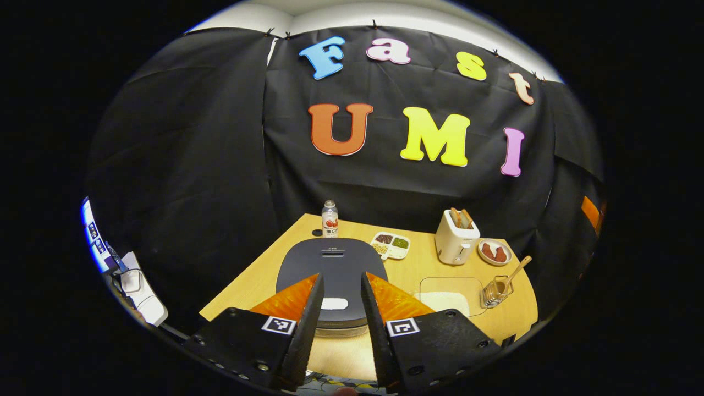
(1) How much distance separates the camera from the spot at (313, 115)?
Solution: 77.1 cm
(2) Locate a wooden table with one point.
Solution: (258, 280)
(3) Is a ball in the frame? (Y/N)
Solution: N
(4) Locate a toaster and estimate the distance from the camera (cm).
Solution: (455, 242), 49.8 cm
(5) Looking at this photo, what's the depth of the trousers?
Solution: No trousers in view, so I can't say.
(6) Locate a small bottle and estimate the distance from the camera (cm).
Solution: (329, 218), 61.8 cm
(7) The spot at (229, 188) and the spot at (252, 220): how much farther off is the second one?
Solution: 14.6 cm
